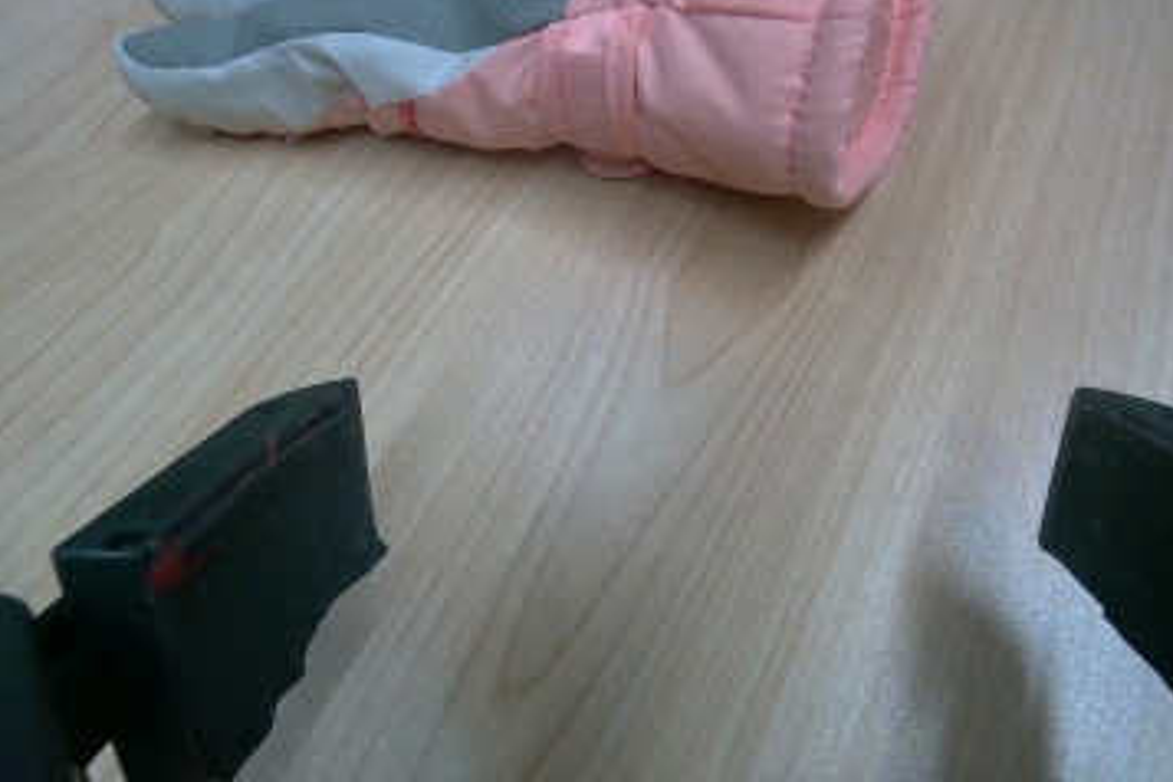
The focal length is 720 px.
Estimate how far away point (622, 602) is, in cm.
11.0
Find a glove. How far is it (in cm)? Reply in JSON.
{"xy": [744, 90], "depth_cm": 12.7}
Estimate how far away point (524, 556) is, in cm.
11.6
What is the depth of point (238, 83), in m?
0.169
